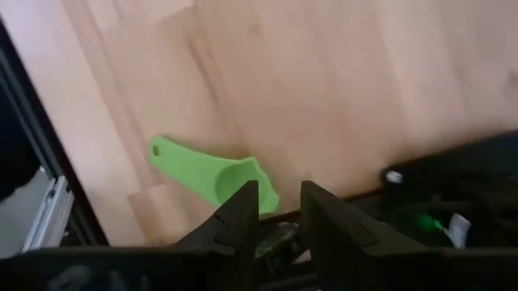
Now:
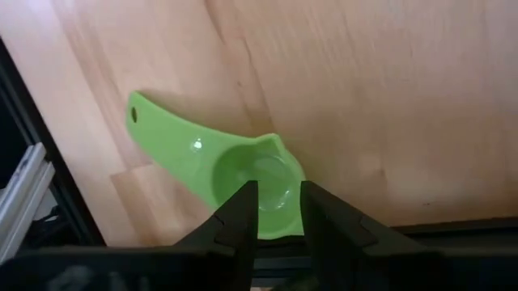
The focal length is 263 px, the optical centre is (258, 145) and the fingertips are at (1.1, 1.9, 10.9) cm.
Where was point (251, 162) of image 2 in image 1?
[239, 175]
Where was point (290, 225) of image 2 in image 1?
[263, 208]
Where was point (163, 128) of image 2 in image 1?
[179, 158]
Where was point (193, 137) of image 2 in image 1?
[202, 161]
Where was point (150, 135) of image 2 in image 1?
[168, 163]
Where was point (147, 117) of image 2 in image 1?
[168, 151]
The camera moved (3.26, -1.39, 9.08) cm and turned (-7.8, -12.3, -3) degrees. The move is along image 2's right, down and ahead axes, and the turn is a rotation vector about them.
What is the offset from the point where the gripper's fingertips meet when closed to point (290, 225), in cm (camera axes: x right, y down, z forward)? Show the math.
Match in image 1: (263, 208)
Lens distortion: small
With the camera's turn undone = (263, 208) rotated by (7.8, 12.3, 3) degrees = (317, 174)
Parallax in y = 174 − 225 = -51 px
Pixels from centre = 174 − 145 = 29 px
Depth = (focal length × move down − pixels from centre × move ahead) / parallax = (263 × (-1.39) − 29 × 9.08) / (-51) = (-365.57 − 263.32) / (-51) = -628.89 / (-51) = 12.3 cm
Right of the camera = (x − centre x) × depth / focal length = (290 − 258) × 12.3 / 263 = 1.5 cm
Down from the camera = (y − centre y) × depth / focal length = (225 − 145) × 12.3 / 263 = 3.7 cm
Offset = (right, down, depth) − fingertips = (1.5, 3.7, 12.3) − (1.1, 1.9, 10.9) = (0.4, 1.8, 1.4) cm
Between the fingers? no
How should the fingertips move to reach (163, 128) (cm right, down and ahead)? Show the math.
Match in image 1: (179, 158)
Lens distortion: small
With the camera's turn undone = (179, 158) rotated by (7.8, 12.3, 3) degrees = (238, 120)
Parallax in x = 238 − 163 = 75 px
Pixels from centre = 238 − 258 = -20 px
Depth = (focal length × move right − pixels from centre × move ahead) / parallax = (263 × 3.26 − (-20) × 9.08) / 75 = (857.38 − (-181.6)) / 75 = 1038.98 / 75 = 13.9 cm
Right of the camera = (x − centre x) × depth / focal length = (163 − 258) × 13.9 / 263 = -5.0 cm
Down from the camera = (y − centre y) × depth / focal length = (128 − 145) × 13.9 / 263 = -0.9 cm
Offset = (right, down, depth) − fingertips = (-5.0, -0.9, 13.9) − (1.1, 1.9, 10.9) = (-6.1, -2.8, 3.0) cm
Between the fingers? no
